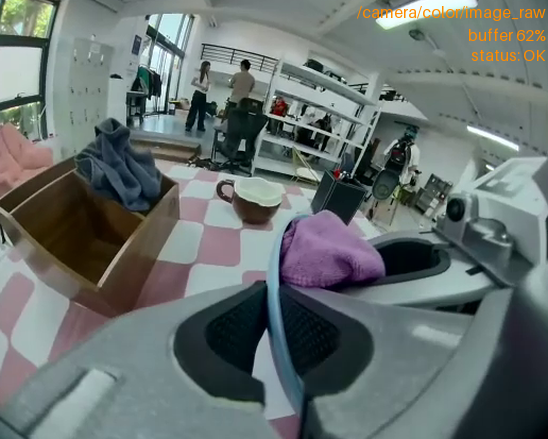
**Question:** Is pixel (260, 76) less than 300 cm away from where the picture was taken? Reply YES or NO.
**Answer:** NO

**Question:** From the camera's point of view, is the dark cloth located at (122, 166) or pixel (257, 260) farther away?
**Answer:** Pixel (257, 260)

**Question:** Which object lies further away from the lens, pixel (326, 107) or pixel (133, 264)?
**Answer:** Pixel (326, 107)

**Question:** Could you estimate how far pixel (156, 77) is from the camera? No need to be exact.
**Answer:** Approx. 262 cm

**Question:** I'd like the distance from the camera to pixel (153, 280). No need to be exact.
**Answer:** Approx. 17 cm

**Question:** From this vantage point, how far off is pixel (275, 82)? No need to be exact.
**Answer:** Approx. 184 cm

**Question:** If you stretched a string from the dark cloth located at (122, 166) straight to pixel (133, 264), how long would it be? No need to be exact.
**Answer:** Approx. 11 cm

